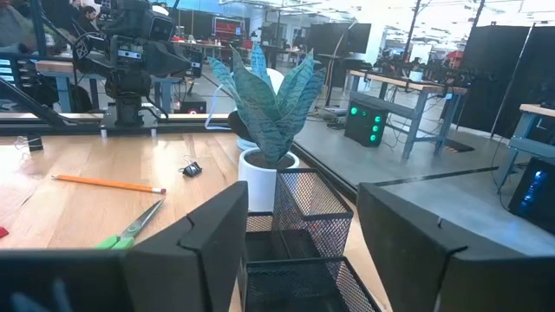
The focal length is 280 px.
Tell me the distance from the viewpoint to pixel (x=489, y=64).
Approximately 350cm.
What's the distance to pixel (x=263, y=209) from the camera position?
42cm, roughly.
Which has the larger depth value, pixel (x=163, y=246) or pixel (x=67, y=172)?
Pixel (x=67, y=172) is more distant.
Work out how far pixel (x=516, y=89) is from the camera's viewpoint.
340cm or so.
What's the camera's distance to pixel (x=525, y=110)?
It's 228cm away.
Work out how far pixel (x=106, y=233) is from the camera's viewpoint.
Its depth is about 35cm.
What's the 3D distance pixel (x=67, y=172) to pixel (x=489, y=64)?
Roughly 444cm.
